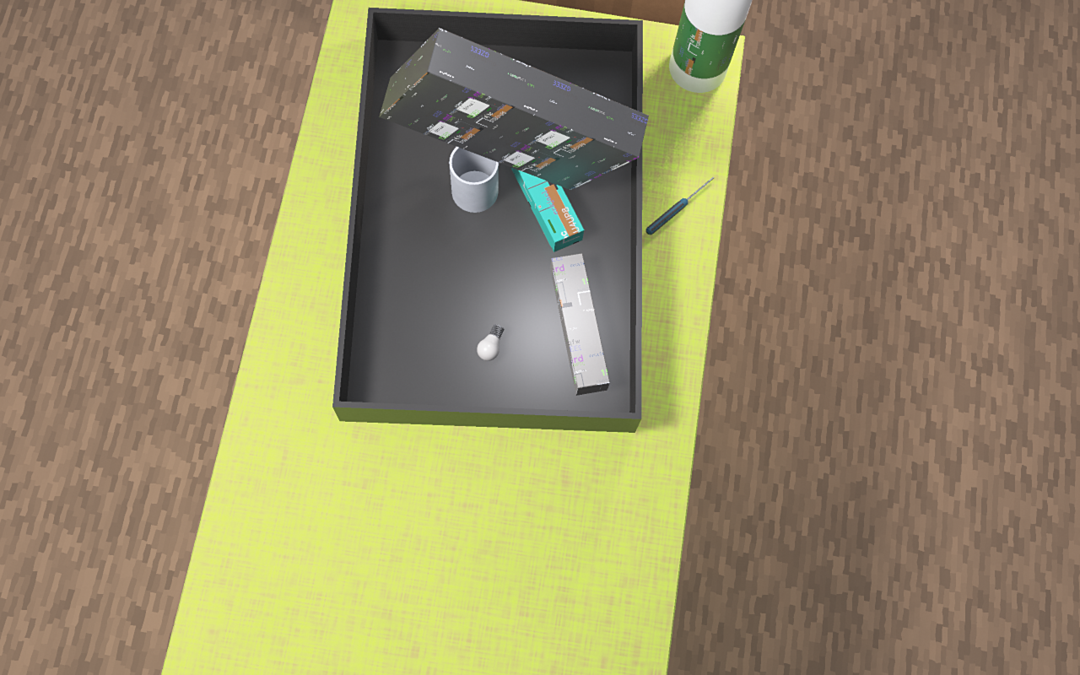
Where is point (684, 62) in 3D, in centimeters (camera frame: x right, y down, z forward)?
(21.1, -40.0, 171.1)

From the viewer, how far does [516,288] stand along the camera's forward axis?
165.4cm

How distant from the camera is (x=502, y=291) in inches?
65.03

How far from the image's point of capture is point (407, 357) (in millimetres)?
1616

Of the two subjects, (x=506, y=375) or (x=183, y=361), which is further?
(x=183, y=361)

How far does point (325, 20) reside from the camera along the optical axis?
2532 millimetres

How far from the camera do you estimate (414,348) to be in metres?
1.621

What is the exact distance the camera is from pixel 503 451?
1.582 m

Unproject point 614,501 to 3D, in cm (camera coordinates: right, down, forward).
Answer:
(9.9, 21.9, 156.6)

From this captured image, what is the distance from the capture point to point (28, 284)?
7.608 feet

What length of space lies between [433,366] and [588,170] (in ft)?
1.115

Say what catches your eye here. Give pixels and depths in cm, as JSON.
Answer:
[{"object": "box", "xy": [511, 112], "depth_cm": 142.5}, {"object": "bulb", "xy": [490, 343], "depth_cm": 159.6}]

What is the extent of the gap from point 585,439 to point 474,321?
22.6cm

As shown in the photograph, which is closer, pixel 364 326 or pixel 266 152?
pixel 364 326

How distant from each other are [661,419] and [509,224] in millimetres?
355

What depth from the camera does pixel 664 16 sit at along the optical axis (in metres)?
2.269

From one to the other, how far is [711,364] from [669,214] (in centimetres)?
68.7

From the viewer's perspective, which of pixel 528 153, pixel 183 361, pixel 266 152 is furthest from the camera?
pixel 266 152
